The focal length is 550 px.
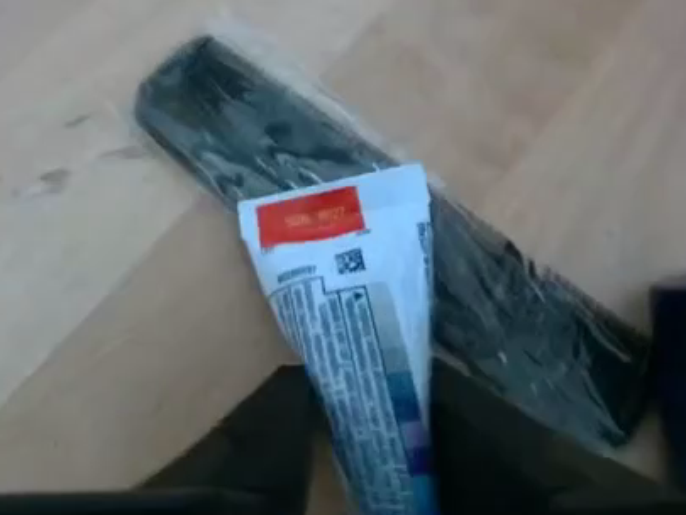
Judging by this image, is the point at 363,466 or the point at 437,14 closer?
the point at 363,466

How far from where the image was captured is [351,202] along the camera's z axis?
0.086 metres

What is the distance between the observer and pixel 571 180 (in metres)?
0.110

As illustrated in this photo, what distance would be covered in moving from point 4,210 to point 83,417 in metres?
0.037

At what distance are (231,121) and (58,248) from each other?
0.036 meters

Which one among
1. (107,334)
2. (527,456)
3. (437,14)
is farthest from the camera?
(437,14)

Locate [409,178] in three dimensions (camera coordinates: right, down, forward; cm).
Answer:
(1.0, -1.2, 8.7)

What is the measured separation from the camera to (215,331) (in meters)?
0.092

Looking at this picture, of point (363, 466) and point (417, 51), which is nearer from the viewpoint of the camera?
point (363, 466)

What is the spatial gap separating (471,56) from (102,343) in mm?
86

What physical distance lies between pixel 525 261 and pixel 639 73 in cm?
4.9

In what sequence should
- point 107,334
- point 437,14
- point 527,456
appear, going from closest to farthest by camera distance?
point 527,456 → point 107,334 → point 437,14

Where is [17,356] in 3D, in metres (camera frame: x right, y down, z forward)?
(-0.053, 0.016, 0.085)

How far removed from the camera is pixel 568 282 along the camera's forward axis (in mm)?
106

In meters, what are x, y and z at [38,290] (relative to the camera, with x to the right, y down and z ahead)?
(-0.050, 0.005, 0.087)

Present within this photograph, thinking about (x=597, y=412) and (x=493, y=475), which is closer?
(x=493, y=475)

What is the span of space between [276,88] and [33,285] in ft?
0.175

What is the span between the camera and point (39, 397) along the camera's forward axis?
84 mm

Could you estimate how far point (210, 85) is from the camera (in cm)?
9.7

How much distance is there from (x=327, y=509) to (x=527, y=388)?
0.040 metres

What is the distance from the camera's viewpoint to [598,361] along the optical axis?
0.339 ft

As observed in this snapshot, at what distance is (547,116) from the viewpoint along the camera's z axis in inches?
4.38

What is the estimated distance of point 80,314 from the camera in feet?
0.287
